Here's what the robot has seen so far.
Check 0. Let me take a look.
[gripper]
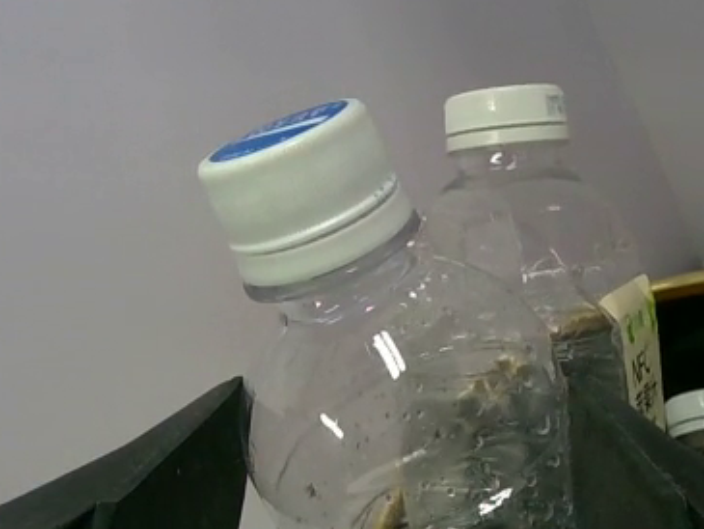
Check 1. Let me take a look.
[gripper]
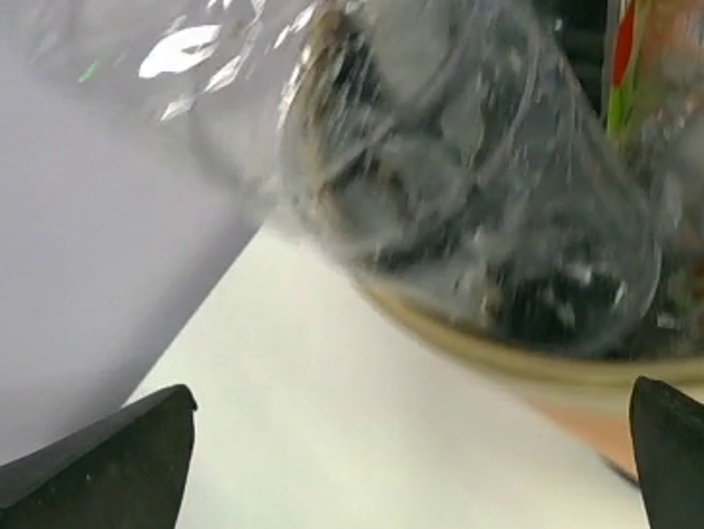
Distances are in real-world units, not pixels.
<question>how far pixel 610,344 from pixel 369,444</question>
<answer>About 32.3 centimetres.</answer>
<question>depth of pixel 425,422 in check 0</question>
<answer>Somewhere near 12.4 centimetres.</answer>
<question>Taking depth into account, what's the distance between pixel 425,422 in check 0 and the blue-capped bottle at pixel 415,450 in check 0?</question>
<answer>Roughly 0.5 centimetres.</answer>
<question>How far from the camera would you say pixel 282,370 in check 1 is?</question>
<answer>Pixel 282,370 in check 1 sits about 56.6 centimetres away.</answer>
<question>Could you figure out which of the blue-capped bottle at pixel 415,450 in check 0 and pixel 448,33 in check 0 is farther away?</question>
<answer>Looks like pixel 448,33 in check 0.</answer>
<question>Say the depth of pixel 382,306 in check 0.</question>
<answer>Maybe 12.7 centimetres.</answer>
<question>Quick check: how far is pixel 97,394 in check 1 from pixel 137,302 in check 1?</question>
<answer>Roughly 9.1 centimetres.</answer>
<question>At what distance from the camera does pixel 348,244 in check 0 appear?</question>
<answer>11.6 centimetres or so.</answer>
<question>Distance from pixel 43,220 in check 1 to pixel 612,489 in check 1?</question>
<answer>Looks like 41.1 centimetres.</answer>
